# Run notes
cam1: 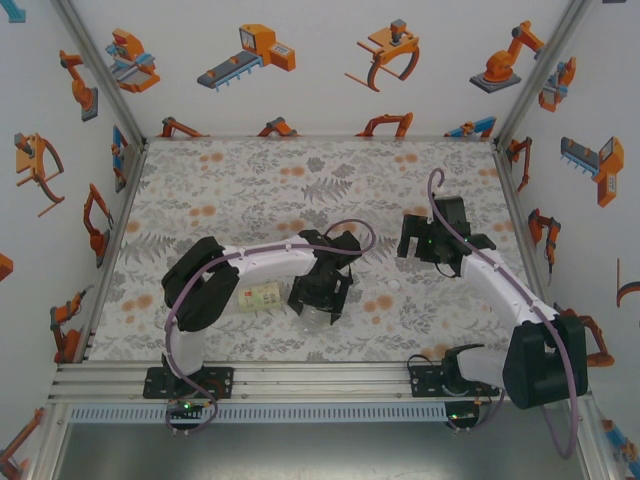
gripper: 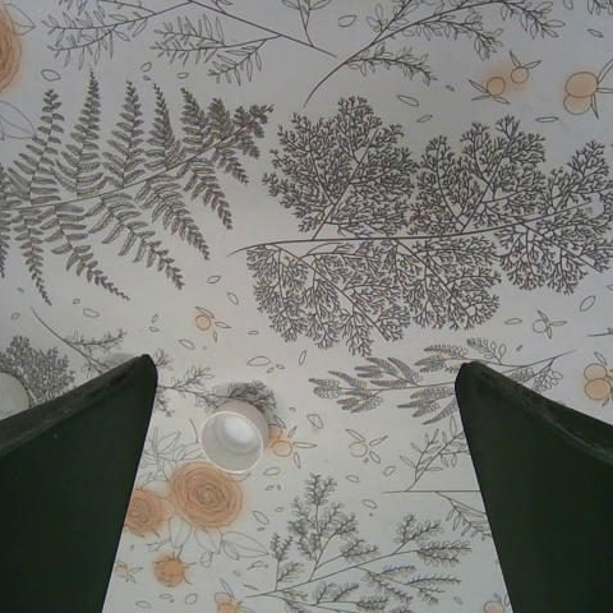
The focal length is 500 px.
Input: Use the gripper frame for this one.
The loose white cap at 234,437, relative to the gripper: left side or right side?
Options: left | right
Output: left
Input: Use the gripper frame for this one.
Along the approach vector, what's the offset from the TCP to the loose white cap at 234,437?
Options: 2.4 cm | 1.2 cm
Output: 2.4 cm
